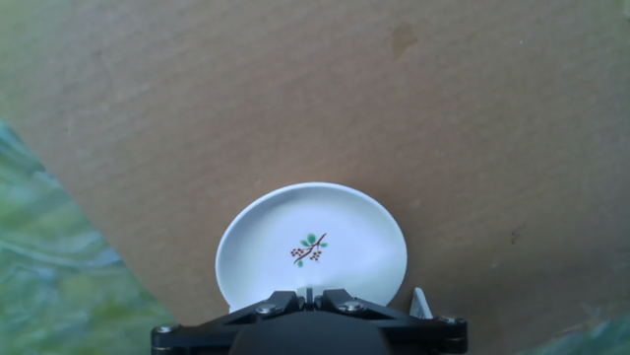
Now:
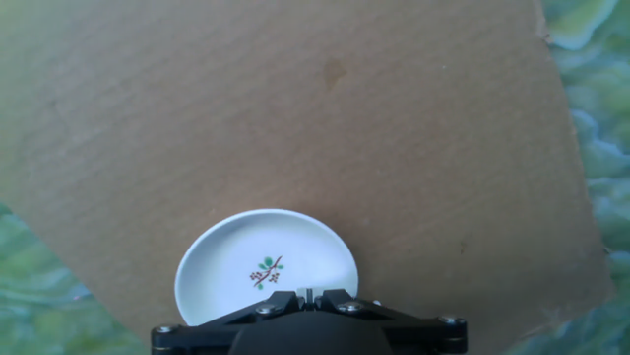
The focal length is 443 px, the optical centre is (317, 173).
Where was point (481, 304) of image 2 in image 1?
[523, 297]
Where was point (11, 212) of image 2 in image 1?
[43, 169]
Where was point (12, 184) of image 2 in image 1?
[47, 140]
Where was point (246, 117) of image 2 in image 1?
[303, 84]
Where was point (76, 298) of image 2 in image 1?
[105, 264]
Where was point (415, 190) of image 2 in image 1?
[473, 175]
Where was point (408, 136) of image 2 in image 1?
[473, 115]
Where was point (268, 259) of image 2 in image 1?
[311, 236]
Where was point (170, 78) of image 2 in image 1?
[227, 34]
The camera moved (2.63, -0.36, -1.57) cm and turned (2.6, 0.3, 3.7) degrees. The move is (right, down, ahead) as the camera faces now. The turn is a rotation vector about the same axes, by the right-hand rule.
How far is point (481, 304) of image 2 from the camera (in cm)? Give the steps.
Same point in image 1: (523, 297)
Lens distortion: small
Corrected for the turn = (523, 297) rotated by (-2.6, -0.3, -3.7) degrees = (531, 305)
Shift in x = 531 - 481 = 50 px
Pixels from centre = 531 - 317 = 214 px
Depth = (focal length · move right - pixels from centre · move ahead) / shift = (443 · 2.63 - 214 · (-1.57)) / 50 = (1165.09 - (-335.98)) / 50 = 1501.07 / 50 = 30.0 cm
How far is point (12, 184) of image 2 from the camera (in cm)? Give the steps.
Same point in image 1: (47, 140)
Lens distortion: small
Corrected for the turn = (47, 140) rotated by (-2.6, -0.3, -3.7) degrees = (43, 178)
Shift in x = 43 - 12 = 31 px
Pixels from centre = 43 - 317 = -274 px
Depth = (focal length · move right - pixels from centre · move ahead) / shift = (443 · 2.63 - (-274) · (-1.57)) / 31 = (1165.09 - 430.18) / 31 = 734.91 / 31 = 23.7 cm
